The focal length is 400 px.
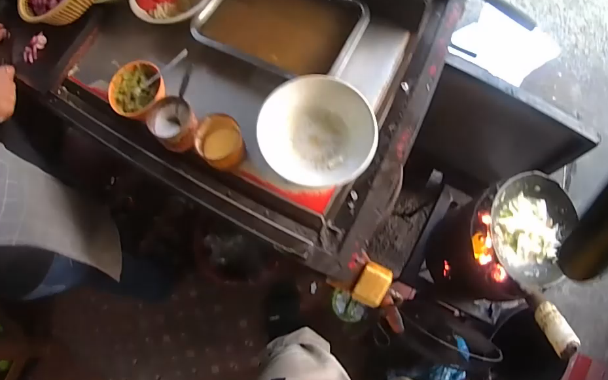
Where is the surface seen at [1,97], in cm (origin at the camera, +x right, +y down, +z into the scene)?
(-48.0, -12.7, 49.2)

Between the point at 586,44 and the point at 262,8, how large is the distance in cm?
182.8

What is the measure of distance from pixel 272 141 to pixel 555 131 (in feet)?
2.63

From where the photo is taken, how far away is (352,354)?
3.790 feet

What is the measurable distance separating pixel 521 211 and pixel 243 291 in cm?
84.8

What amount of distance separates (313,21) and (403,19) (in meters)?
0.15

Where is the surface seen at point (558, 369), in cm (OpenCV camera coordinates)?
(72.1, 55.1, 90.9)

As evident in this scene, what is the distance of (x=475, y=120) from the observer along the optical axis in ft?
3.99

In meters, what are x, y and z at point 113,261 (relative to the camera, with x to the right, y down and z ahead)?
(-0.410, 0.166, 0.796)

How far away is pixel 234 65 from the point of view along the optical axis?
0.60 metres

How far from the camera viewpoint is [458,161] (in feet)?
4.35

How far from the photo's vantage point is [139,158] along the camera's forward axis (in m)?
0.56

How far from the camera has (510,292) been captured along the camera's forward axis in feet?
2.41

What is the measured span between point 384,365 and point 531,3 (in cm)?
176.5

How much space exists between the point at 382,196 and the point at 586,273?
290mm

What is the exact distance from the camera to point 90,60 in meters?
0.62

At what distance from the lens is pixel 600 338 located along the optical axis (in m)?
1.22

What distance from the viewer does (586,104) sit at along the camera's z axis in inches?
60.13
